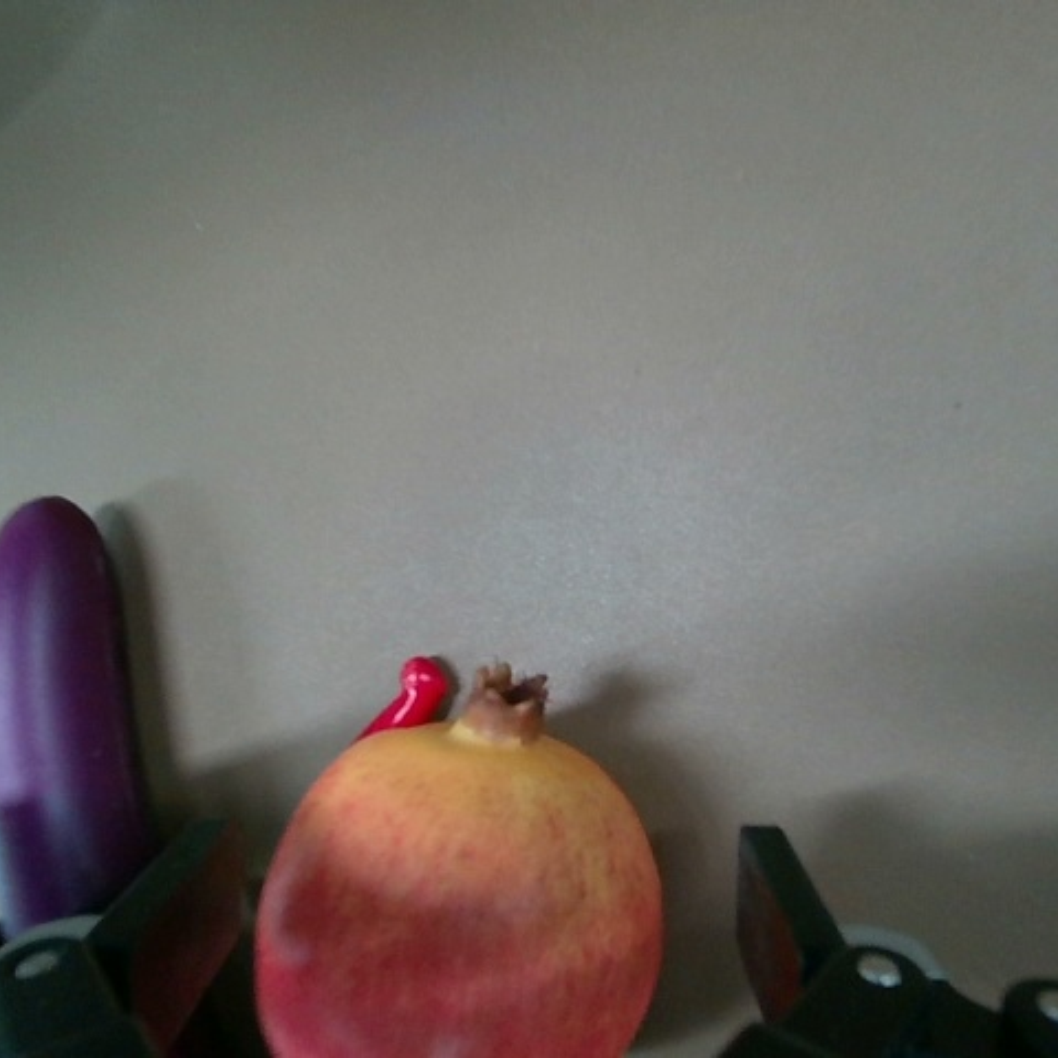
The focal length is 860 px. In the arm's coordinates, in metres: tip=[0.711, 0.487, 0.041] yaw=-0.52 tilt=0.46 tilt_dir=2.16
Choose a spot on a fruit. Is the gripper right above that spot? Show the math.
Fruit: at (461, 902)
Where the gripper would land: (496, 842)
Offset right in the image ≈ 0.007 m (measured in the arm's xy plane; from this camera angle, the point appears left of the landing spot)
Offset up in the image ≈ -0.003 m
Image right, in the arm's axes = (cos(yaw), sin(yaw)) = (cos(-0.52), sin(-0.52)) = (0.868, -0.497)
Image up, in the arm's axes = (-sin(yaw), cos(yaw)) = (0.497, 0.868)
Move = offset right * image right + offset up * image up = 0.007 * (0.868, -0.497) + (-0.003) * (0.497, 0.868) = (0.005, -0.006) m
Goal = tip + move = (0.711, 0.487) + (0.005, -0.006) = (0.716, 0.481) m
Length of the move = sqrt(0.005^2 + (-0.006)^2) = 0.008 m
Lined up (within 0.02 m)? 0.008 < 0.02, so yes
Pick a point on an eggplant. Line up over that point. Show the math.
Eggplant: at (49, 721)
Where the gripper would land: (496, 842)
Offset right in the image ≈ -0.134 m
Offset up in the image ≈ 0.017 m
Image right, in the arm's axes = (cos(yaw), sin(yaw)) = (cos(-0.52), sin(-0.52)) = (0.868, -0.497)
Image up, in the arm's axes = (-sin(yaw), cos(yaw)) = (0.497, 0.868)
Move = offset right * image right + offset up * image up = -0.134 * (0.868, -0.497) + 0.017 * (0.497, 0.868) = (-0.108, 0.081) m
Goal = tip + move = (0.711, 0.487) + (-0.108, 0.081) = (0.603, 0.568) m
Length of the move = sqrt((-0.108)^2 + 0.081^2) = 0.135 m
Already lined up (within 0.02 m)? 0.135 >= 0.02, so no
